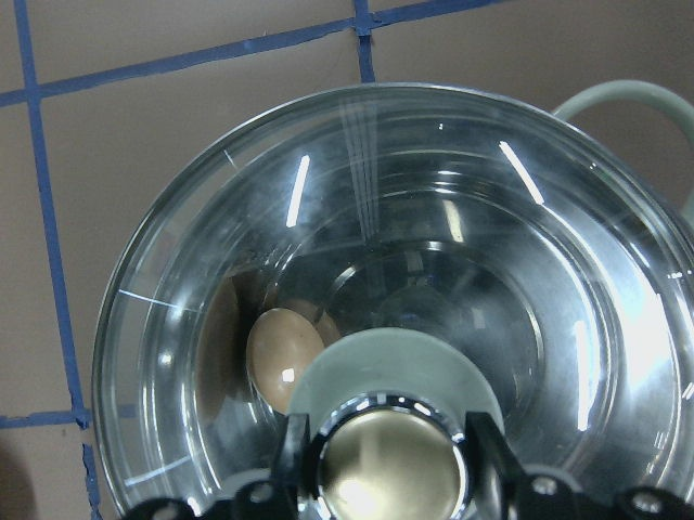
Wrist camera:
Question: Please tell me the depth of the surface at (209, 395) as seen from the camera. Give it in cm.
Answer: 23.9

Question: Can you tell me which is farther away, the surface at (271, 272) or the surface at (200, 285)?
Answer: surface at (271, 272)

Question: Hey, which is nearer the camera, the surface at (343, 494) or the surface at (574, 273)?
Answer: surface at (343, 494)

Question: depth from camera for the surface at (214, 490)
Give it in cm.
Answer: 22.8

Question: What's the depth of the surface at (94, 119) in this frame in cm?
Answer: 35.3

